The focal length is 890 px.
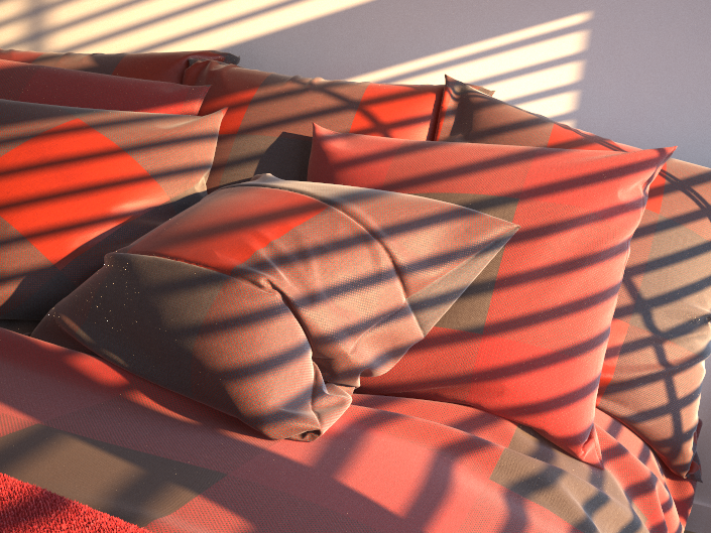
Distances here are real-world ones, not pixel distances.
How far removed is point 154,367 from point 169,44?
1.41m

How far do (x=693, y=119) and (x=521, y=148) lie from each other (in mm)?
597

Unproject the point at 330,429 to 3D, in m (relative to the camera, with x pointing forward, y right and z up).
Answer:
(1.29, -0.04, -0.24)

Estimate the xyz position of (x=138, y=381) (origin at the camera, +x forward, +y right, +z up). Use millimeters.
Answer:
(1373, -328, -175)

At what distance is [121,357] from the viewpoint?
4.57ft

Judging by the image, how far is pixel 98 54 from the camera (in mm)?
2354

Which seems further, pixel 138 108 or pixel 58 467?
pixel 138 108

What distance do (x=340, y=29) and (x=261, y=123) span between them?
0.45 meters

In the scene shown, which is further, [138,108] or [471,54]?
[471,54]

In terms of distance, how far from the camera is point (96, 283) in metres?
1.51

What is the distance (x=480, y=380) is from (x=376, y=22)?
1180 mm

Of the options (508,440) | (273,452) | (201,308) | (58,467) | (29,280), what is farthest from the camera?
(29,280)

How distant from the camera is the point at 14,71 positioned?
2087 mm

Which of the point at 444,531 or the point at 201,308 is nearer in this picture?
the point at 444,531

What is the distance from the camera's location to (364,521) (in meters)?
1.05

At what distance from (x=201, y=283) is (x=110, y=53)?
1.23m

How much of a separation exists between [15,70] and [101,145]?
0.41m

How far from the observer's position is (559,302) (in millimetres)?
1483

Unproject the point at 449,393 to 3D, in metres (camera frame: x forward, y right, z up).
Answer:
(1.47, 0.16, -0.21)

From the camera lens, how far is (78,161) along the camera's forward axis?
1803 mm

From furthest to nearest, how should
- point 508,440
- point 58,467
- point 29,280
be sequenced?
point 29,280 → point 508,440 → point 58,467

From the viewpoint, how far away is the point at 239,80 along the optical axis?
215 centimetres

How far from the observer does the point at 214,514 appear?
0.99m
